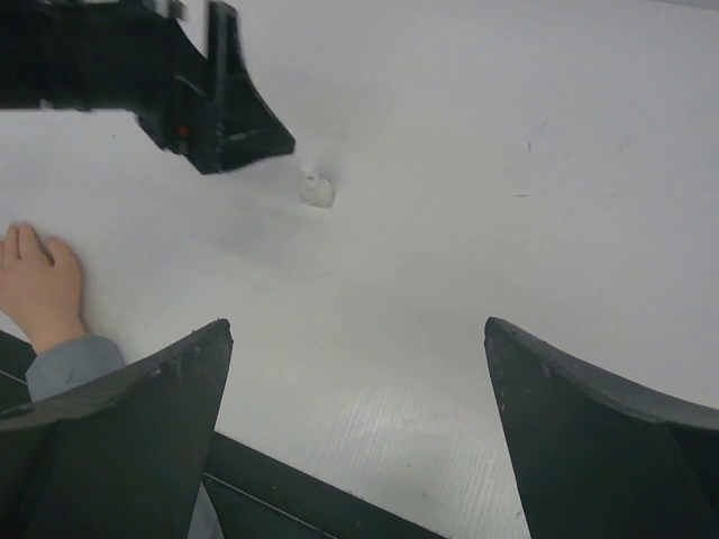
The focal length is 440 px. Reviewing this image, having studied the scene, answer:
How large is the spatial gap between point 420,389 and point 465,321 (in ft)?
0.26

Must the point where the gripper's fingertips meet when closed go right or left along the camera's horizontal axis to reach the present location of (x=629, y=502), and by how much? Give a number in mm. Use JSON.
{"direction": "right", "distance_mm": 43}

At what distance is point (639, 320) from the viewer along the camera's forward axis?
415 mm

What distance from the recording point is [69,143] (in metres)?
0.58

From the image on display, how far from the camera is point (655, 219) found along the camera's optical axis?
0.46 meters

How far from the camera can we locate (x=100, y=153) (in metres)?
0.57

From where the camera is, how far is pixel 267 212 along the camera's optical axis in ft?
1.66

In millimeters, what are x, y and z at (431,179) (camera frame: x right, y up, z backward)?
(82, 110, -503)

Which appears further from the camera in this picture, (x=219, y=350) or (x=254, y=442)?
(x=254, y=442)

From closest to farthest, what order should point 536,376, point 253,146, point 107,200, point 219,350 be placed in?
point 536,376 < point 219,350 < point 253,146 < point 107,200

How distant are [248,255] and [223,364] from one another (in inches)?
14.12

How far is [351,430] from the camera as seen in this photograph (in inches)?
15.83

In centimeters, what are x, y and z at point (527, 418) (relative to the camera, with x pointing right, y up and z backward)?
(4.2, -3.6, -11.0)

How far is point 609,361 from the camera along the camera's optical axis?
40.3 centimetres

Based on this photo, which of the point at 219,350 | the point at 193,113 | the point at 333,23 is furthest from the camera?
the point at 333,23

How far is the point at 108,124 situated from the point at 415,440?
0.56 m

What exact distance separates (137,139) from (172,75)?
35.2cm

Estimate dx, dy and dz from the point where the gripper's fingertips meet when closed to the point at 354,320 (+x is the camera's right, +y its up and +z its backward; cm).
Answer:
(-0.5, -2.8, -29.4)

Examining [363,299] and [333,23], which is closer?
[363,299]

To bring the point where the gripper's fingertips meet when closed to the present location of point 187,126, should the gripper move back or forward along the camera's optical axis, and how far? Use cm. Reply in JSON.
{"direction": "forward", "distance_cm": 14.1}

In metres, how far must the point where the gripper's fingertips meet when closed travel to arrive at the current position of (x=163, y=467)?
0.07

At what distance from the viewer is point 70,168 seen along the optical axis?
22.14 inches

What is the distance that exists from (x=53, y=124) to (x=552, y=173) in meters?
0.66

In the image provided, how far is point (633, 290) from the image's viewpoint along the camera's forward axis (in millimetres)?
428

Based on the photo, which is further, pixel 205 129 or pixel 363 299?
pixel 363 299

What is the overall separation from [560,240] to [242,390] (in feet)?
1.17

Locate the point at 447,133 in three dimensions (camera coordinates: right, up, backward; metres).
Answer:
(0.105, 0.171, -0.527)
